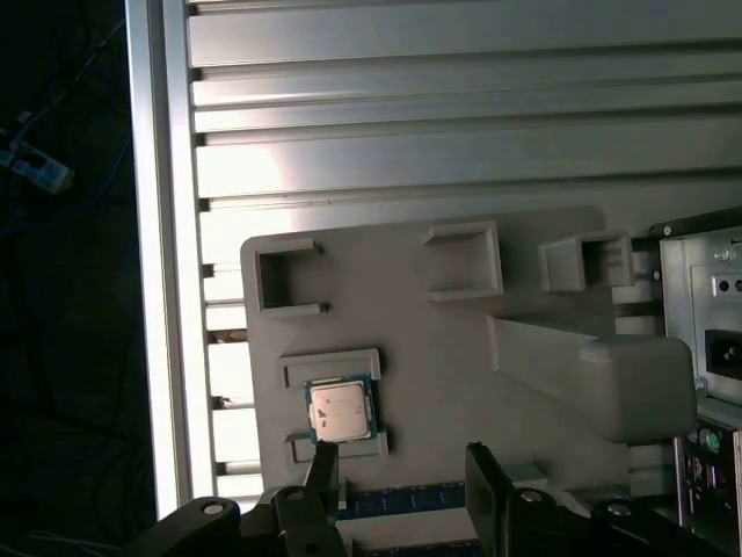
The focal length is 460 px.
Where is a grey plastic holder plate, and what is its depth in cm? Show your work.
Pixel: (444, 399)
Edges: (422, 222), (445, 481)
Size in pixels = √((445 - 422)² + (481 - 222)²) = 260 px
Real size ≈ 15.4 cm
Depth = focal length · real size / size in pixels = 460 · 15.4 / 260 = 27.2 cm
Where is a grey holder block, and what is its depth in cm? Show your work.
Pixel: (577, 261)
Edges: (541, 267), (632, 255)
Size in pixels = √((632 - 541)² + (267 - 255)²) = 92 px
Real size ≈ 4.9 cm
Depth = focal length · real size / size in pixels = 460 · 4.9 / 92 = 24.5 cm
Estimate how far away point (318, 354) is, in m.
0.261
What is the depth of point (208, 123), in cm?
27.6
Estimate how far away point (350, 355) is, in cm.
25.8
